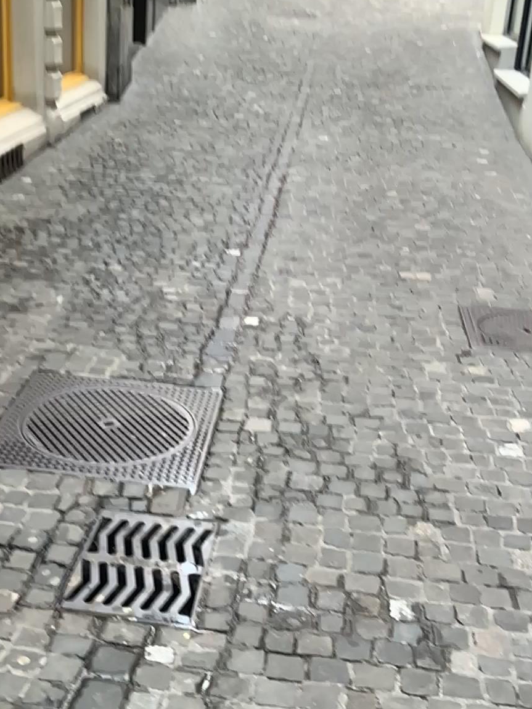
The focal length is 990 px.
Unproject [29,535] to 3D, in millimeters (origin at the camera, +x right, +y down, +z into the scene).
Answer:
(-737, 565, 3059)

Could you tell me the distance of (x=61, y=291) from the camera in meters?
4.87

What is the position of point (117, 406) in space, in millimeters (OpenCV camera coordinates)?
(-594, 208, 3921)

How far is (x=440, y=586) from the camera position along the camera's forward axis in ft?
9.60

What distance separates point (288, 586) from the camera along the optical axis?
2897 millimetres

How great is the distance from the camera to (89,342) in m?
4.46

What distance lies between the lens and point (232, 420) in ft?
12.8

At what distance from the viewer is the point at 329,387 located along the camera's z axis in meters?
4.19

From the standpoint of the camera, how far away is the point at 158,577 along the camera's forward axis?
290cm

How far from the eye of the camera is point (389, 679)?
2537 mm

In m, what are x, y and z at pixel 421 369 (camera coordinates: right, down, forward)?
(0.69, 0.07, 4.41)

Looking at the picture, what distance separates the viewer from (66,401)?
3927 mm
